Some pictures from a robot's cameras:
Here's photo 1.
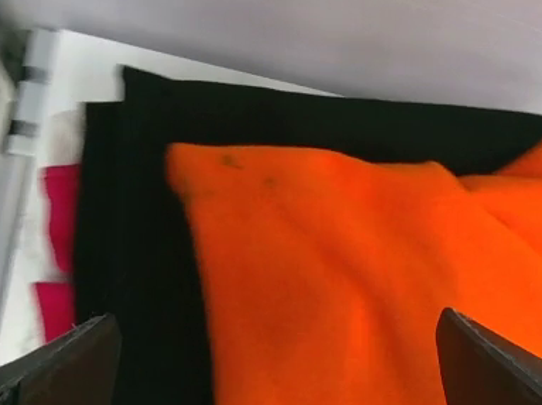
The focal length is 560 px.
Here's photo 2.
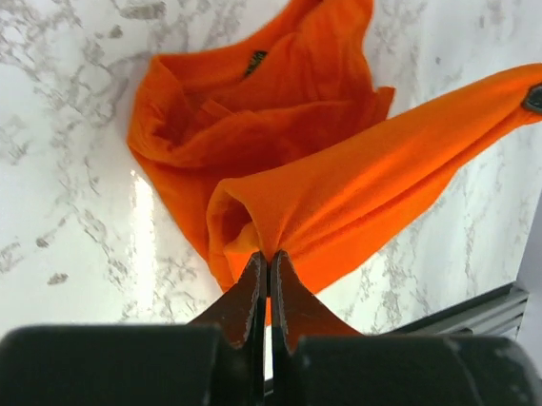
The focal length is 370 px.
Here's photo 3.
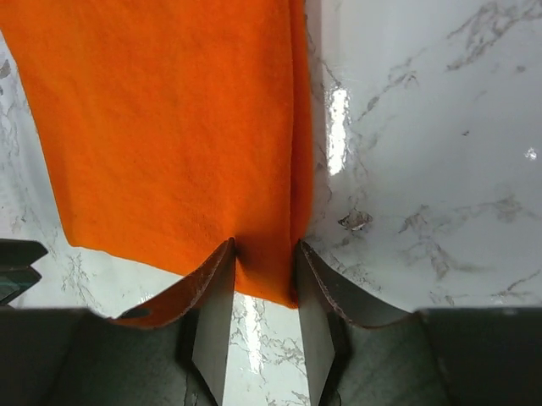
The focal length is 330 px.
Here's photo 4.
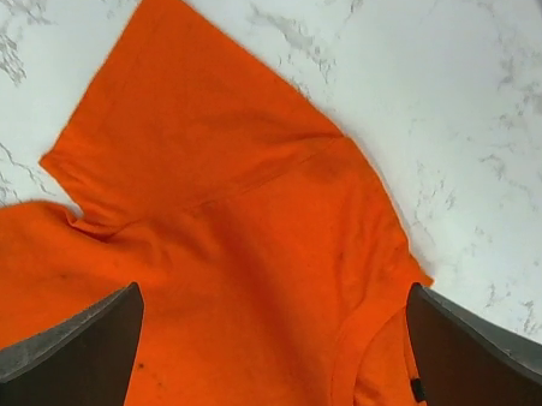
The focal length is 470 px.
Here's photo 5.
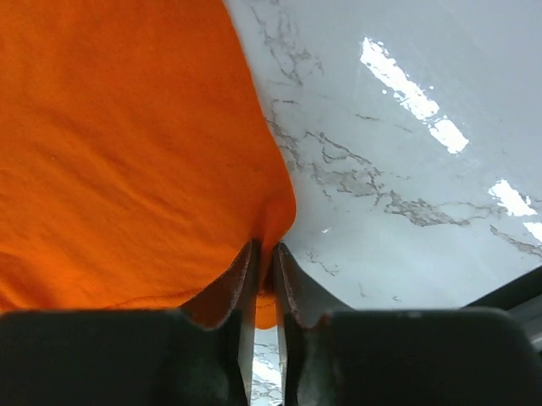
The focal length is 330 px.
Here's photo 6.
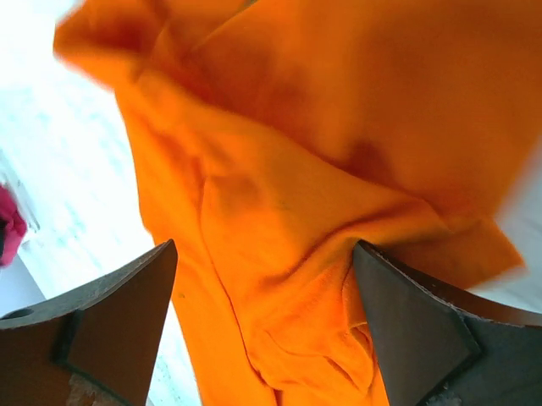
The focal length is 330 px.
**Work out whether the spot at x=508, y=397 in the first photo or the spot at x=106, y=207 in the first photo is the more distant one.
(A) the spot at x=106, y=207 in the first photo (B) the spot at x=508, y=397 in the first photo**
A

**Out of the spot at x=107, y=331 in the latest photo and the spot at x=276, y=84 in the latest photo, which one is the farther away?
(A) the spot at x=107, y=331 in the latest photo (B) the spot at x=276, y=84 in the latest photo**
B

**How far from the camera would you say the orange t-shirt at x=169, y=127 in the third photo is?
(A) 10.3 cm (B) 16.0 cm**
B

